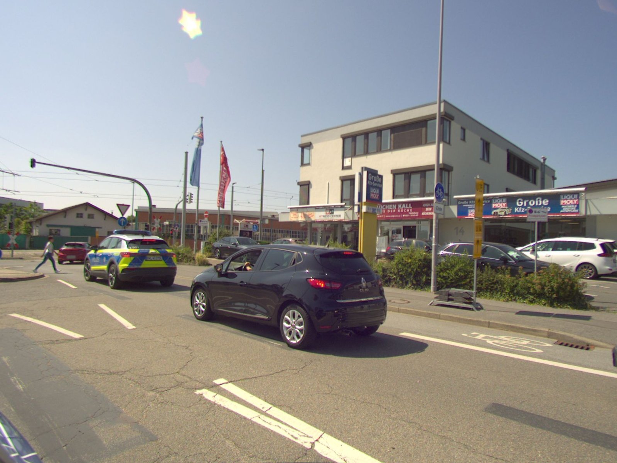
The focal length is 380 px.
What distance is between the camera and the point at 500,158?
1333 inches

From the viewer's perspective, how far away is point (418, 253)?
1251cm

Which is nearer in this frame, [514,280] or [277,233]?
[514,280]

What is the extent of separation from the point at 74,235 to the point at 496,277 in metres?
67.9

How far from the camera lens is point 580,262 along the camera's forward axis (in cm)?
1616

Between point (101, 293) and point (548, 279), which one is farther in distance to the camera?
point (101, 293)

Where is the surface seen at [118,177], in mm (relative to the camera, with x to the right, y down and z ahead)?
(-14520, -4016, 29228)

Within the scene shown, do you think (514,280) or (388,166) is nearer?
(514,280)

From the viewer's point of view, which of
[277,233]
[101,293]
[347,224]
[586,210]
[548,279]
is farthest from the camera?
[277,233]

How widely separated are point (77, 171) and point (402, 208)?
75.8 ft

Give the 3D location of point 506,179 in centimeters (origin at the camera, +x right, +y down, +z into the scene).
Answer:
(1797, -460, 3508)

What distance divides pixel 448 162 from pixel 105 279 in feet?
74.2

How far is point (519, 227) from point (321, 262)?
2874cm

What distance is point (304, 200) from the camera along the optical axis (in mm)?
34975

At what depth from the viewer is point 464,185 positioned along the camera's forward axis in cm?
2853

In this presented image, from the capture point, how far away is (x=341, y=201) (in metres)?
31.9

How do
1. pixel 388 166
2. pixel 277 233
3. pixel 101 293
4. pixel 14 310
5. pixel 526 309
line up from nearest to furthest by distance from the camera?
pixel 14 310 < pixel 526 309 < pixel 101 293 < pixel 388 166 < pixel 277 233

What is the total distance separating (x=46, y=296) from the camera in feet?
31.5

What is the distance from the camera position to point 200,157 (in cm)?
2121

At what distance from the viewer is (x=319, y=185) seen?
111ft

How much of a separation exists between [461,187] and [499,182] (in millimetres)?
8086

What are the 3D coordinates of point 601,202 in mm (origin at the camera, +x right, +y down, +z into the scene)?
(14108, -1350, 18720)

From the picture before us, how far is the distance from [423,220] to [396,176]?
609cm
